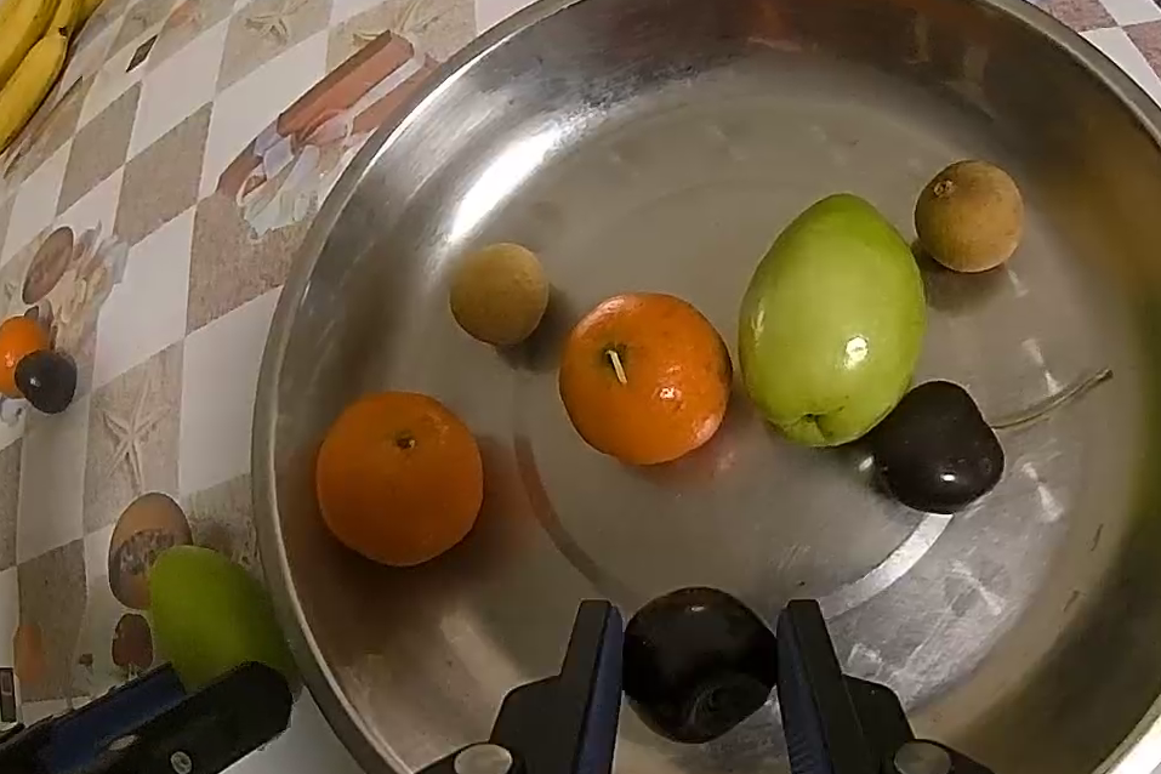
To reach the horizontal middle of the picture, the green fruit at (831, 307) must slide left.
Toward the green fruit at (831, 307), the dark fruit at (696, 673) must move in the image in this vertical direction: up.
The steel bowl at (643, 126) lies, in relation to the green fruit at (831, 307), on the left side of it in the image.
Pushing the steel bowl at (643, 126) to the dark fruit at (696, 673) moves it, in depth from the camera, closer
